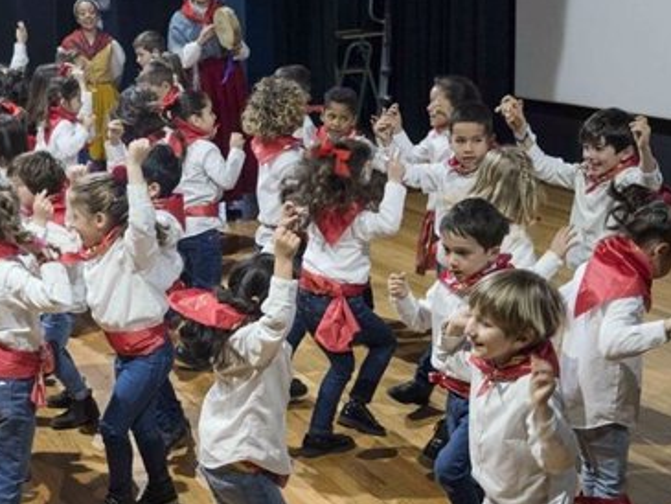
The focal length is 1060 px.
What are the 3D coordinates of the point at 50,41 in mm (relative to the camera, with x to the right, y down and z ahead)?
(-2452, -1808, 9155)

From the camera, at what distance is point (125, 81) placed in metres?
8.81

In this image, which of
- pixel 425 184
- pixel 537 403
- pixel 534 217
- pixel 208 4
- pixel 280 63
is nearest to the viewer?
pixel 537 403

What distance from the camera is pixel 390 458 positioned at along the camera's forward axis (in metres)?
3.80

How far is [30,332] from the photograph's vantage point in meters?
2.92

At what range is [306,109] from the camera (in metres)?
4.31

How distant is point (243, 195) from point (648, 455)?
164 inches

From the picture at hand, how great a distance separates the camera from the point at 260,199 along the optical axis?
4.31m

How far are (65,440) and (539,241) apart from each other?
145 inches

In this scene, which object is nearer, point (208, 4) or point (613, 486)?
point (613, 486)

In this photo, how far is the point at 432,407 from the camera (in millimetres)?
4228

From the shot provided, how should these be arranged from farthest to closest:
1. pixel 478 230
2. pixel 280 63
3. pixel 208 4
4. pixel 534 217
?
pixel 280 63 → pixel 208 4 → pixel 534 217 → pixel 478 230

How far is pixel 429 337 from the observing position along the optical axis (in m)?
4.97

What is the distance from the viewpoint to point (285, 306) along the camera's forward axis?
2.46 metres

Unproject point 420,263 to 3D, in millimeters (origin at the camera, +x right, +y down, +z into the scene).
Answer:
(314, 45, 3932)

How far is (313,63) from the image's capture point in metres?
9.43

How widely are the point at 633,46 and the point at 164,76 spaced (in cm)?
398

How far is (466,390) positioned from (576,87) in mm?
5744

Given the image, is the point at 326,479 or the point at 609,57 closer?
the point at 326,479

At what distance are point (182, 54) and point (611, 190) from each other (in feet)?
12.8

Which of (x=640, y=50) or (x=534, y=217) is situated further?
(x=640, y=50)

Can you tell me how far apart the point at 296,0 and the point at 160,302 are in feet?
22.0

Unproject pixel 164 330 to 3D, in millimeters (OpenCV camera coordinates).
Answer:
(-522, 239, 3216)
